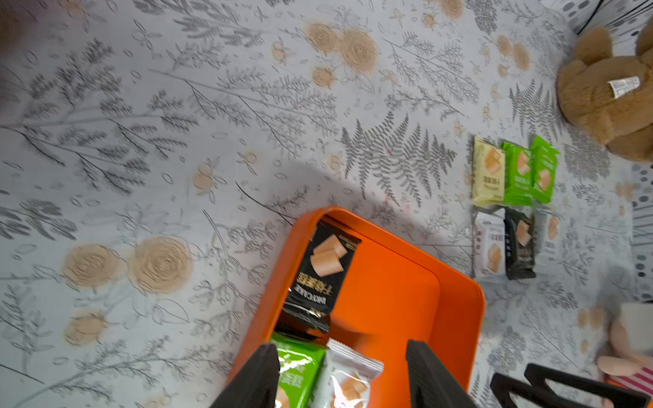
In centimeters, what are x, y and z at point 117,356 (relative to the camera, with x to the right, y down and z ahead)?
(-14.5, 9.9, 17.8)

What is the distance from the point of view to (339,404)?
0.194m

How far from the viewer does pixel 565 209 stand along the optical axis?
1.287 feet

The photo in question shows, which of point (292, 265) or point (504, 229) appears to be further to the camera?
point (504, 229)

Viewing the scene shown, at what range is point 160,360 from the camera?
0.186 m

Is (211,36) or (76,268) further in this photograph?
(211,36)

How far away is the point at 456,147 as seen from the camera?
31.4 centimetres

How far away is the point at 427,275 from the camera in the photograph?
0.277 m

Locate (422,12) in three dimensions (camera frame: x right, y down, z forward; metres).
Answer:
(0.120, -0.223, 0.311)

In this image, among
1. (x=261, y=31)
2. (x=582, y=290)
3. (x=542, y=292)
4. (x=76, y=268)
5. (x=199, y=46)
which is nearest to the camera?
(x=76, y=268)

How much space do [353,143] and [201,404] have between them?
0.247 metres

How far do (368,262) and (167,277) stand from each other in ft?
0.567

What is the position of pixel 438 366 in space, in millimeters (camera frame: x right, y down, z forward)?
(34, 47, 74)

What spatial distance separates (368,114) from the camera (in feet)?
0.887

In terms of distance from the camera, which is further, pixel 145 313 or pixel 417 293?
pixel 417 293

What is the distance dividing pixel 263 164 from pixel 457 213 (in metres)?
0.238

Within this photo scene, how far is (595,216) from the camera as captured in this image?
1.389 feet

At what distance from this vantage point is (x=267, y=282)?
0.217m

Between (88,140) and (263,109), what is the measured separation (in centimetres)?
12.6

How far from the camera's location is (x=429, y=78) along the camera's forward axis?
307mm

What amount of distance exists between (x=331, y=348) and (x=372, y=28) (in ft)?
1.014

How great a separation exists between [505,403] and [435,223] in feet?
0.552

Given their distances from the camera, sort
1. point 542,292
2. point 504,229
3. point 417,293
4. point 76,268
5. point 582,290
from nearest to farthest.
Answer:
1. point 76,268
2. point 417,293
3. point 504,229
4. point 542,292
5. point 582,290
